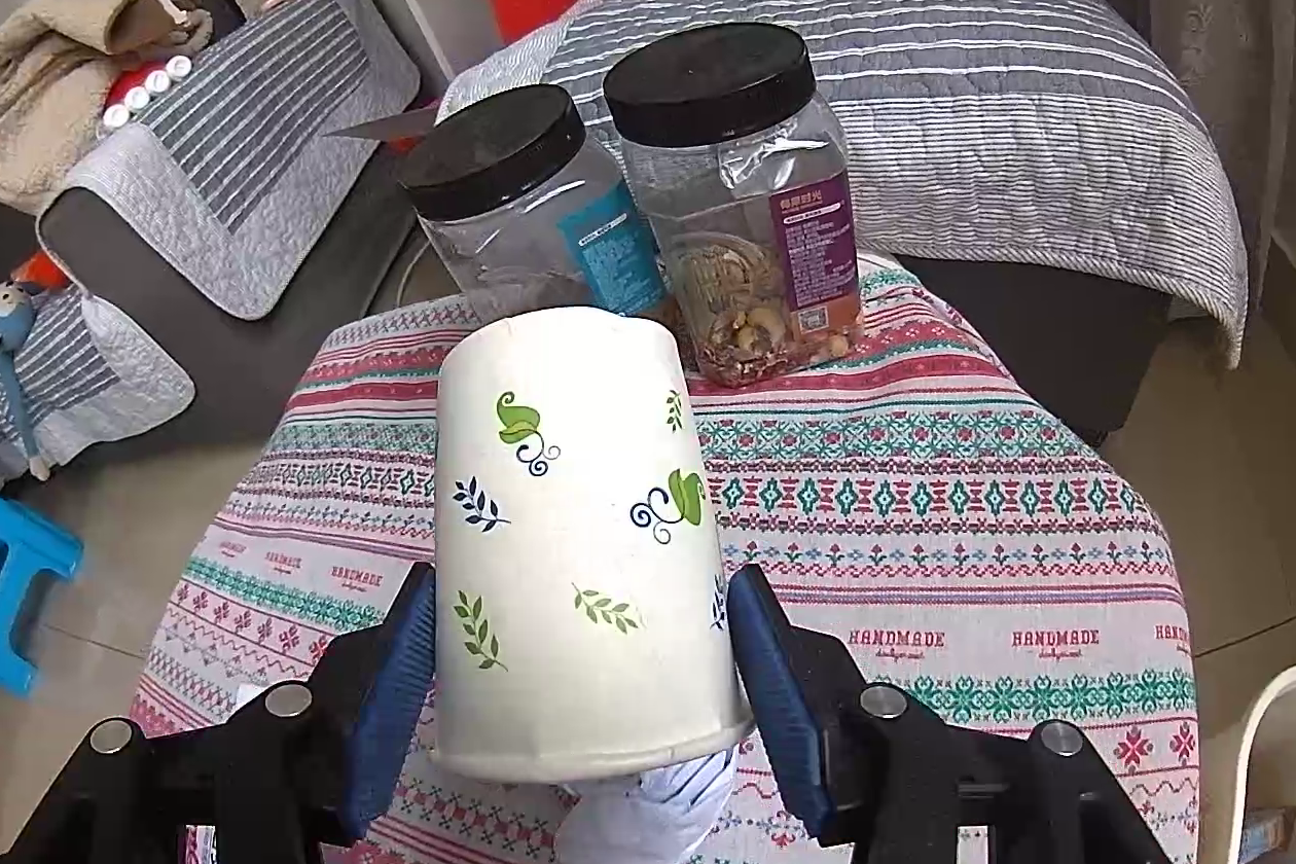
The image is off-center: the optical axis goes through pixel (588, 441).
Estimate the offset from the camera to the teal label in mm, expressed along x forward, y left, z up.
(297, -9, 88)
Give three numbers, x, y, z, in mm: the position of the paper cup relative to the camera, with axes x forward, y left, z up.
(100, 2, -27)
